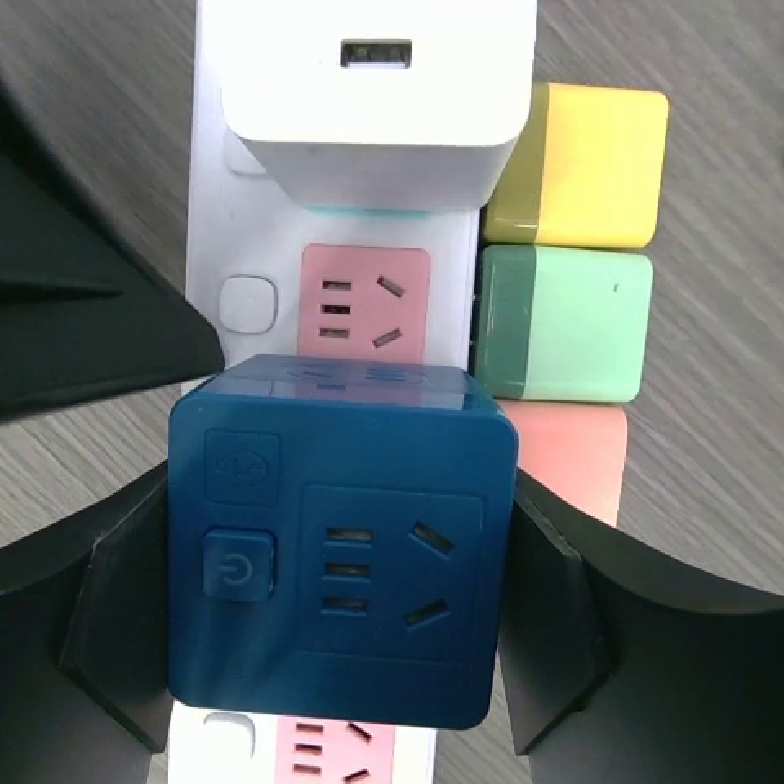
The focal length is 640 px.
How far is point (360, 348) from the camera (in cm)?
16.4
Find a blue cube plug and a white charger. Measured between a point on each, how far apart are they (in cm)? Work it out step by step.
Blue cube plug: pixel (342, 490), depth ≈ 10.7 cm
White charger: pixel (374, 105), depth ≈ 10.1 cm
Difference in the image plane ≈ 6.2 cm
Depth difference = 10.7 − 10.1 = 0.6 cm
Straight-line distance = √(difference in the image plane² + depth difference²) = √(6.2² + 0.6²) = 6.2 cm
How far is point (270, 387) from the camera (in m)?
0.114
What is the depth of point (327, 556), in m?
0.109
